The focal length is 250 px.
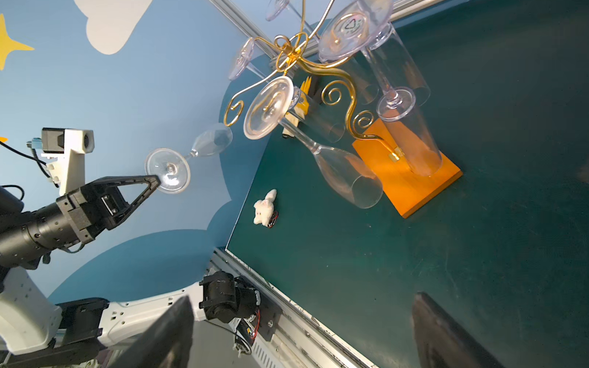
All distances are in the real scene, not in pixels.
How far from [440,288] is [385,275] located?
0.295 feet

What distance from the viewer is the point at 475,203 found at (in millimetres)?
387

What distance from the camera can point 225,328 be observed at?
0.714m

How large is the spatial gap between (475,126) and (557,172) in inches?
5.08

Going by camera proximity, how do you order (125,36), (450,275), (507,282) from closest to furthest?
1. (507,282)
2. (450,275)
3. (125,36)

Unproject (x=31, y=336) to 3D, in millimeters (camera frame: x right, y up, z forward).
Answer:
(-428, -231, 422)

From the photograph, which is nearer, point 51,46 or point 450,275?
point 450,275

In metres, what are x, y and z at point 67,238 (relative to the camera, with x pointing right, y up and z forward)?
(-0.306, -0.068, 0.339)

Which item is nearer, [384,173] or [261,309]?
[384,173]

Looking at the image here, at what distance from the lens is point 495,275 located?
1.128 ft

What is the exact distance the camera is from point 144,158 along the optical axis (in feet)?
2.440

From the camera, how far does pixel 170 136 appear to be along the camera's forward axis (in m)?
0.778

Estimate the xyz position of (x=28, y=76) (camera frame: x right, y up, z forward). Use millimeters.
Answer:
(-634, 239, 574)

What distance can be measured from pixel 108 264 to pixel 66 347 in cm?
29.4

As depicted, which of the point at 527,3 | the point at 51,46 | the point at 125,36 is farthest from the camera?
the point at 125,36

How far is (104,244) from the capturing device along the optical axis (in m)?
0.713

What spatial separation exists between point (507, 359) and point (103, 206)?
1.825 ft

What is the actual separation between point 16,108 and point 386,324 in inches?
35.58

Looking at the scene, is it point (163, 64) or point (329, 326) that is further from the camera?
point (163, 64)

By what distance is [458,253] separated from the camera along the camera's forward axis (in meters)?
0.383

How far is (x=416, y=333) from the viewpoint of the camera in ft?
0.310

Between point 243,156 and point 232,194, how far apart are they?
0.465 feet

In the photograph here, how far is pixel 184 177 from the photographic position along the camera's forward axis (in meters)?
0.384
